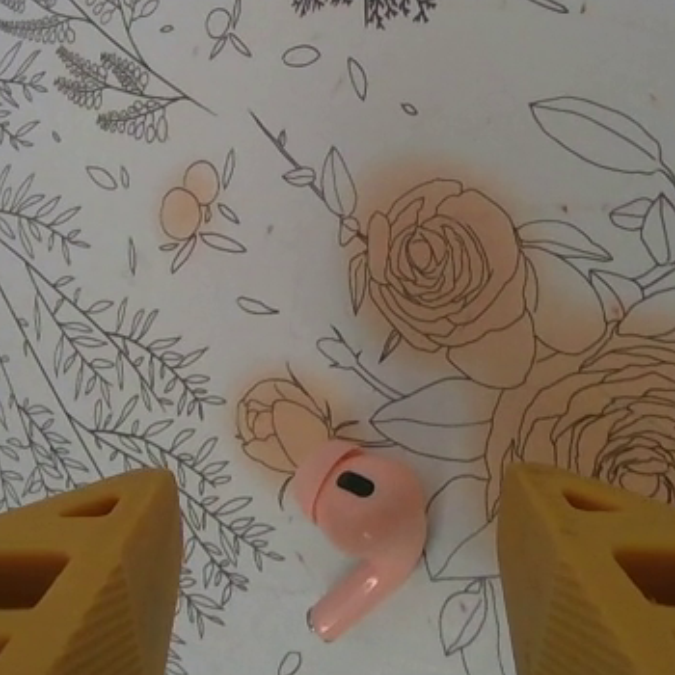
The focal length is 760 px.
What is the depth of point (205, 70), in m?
0.145
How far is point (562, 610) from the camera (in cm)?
7.0
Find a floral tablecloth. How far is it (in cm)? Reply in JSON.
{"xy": [585, 56], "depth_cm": 11.2}
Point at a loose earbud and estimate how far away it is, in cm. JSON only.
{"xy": [353, 523], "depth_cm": 10.9}
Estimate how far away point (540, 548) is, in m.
0.077
